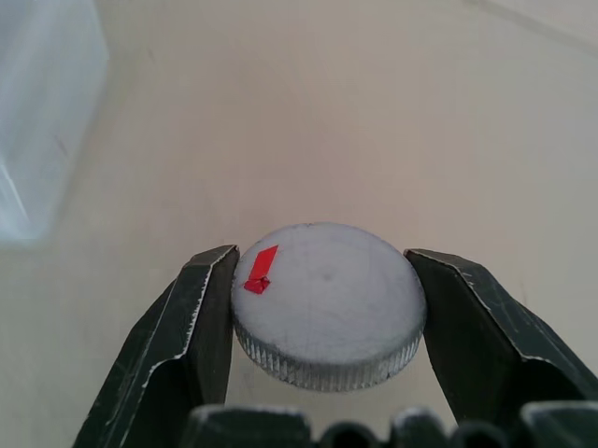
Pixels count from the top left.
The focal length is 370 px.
What's the depth of the point at (260, 265) in this frame?
Answer: Roughly 90 mm.
What's the distance from my viewpoint to the lid located at (327, 303)?
Answer: Depth: 81 mm.
what depth is the point at (358, 337) at
Answer: It's 75 mm away.
